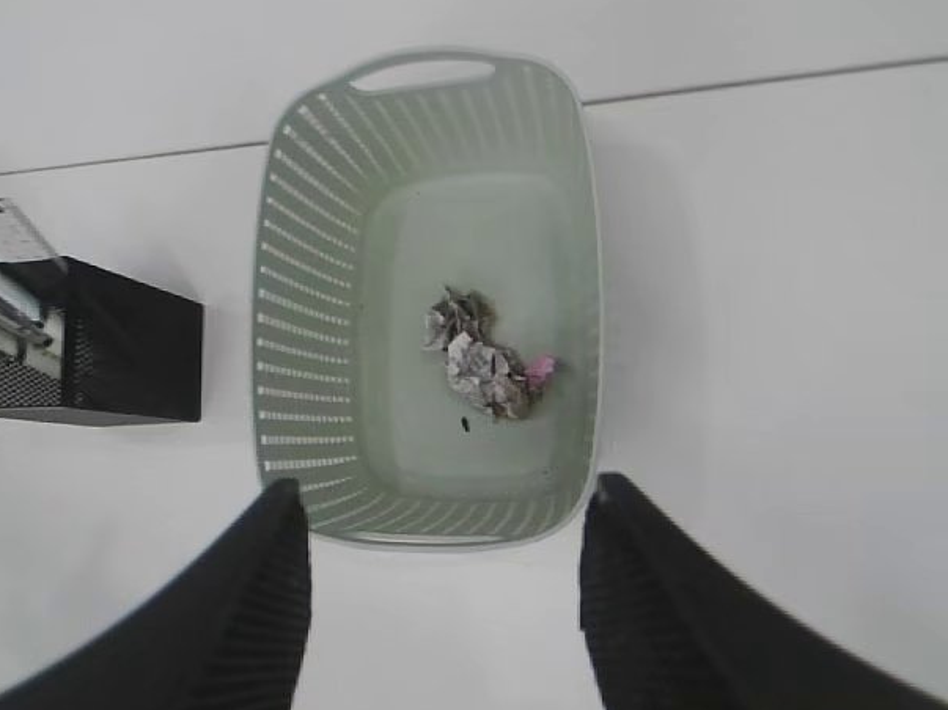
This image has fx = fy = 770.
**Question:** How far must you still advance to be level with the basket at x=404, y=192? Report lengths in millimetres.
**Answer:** 332 mm

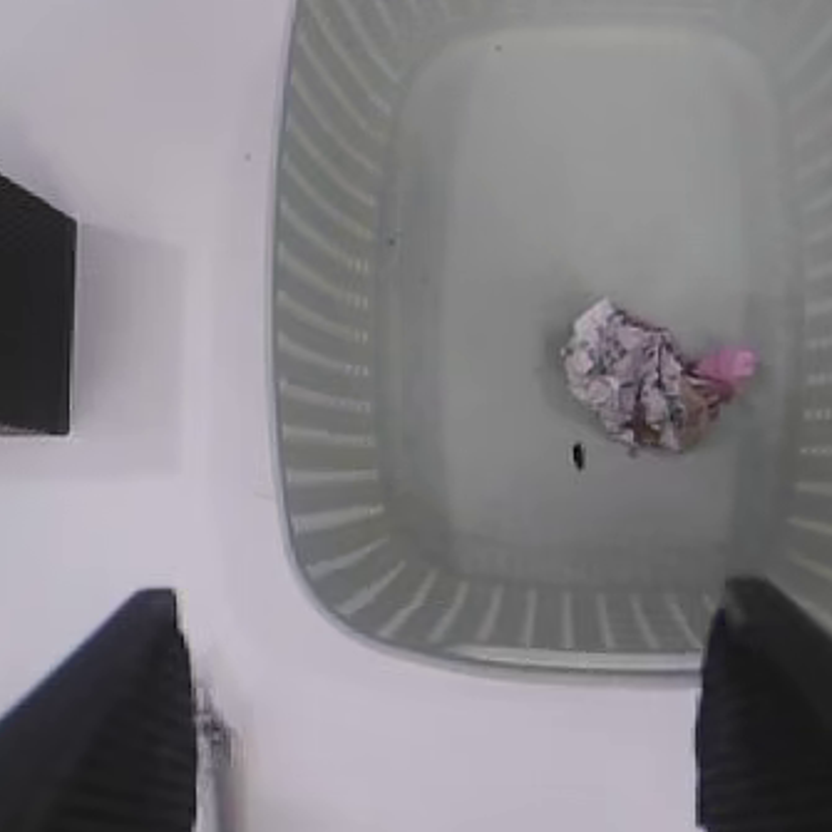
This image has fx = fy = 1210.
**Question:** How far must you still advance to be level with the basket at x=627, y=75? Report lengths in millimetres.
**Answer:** 288 mm

